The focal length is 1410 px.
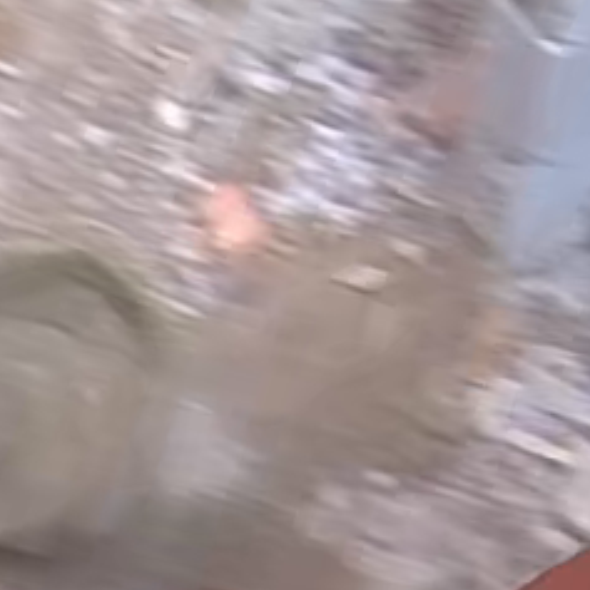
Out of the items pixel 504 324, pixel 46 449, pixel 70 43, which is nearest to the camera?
pixel 46 449

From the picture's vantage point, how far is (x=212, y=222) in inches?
61.81

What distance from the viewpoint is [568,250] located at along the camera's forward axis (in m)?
1.555

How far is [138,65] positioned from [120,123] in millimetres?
82

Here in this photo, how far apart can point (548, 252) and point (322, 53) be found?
0.358 metres

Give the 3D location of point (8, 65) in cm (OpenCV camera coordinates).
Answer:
(-34.0, -27.2, 167.8)

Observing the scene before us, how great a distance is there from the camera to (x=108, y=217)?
1.579m

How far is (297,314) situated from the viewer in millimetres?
1488

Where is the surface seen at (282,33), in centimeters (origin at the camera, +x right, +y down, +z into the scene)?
(-1.5, -30.9, 166.3)

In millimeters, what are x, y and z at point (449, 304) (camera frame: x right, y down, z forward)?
(166, 11, 1516)

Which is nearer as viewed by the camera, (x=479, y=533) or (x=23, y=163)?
(x=479, y=533)

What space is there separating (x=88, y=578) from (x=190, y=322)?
0.908ft

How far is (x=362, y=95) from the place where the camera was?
1.638m

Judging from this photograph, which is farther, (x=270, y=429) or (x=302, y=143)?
(x=302, y=143)

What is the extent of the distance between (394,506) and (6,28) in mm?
744

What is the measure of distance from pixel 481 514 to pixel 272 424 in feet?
0.762

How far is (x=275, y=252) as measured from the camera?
155.0 centimetres

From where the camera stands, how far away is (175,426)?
1.426 meters

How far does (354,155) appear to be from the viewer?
1607 mm

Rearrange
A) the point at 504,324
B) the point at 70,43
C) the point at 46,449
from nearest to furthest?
1. the point at 46,449
2. the point at 504,324
3. the point at 70,43

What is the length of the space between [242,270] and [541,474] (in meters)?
0.385

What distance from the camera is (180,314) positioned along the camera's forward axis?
1495 millimetres
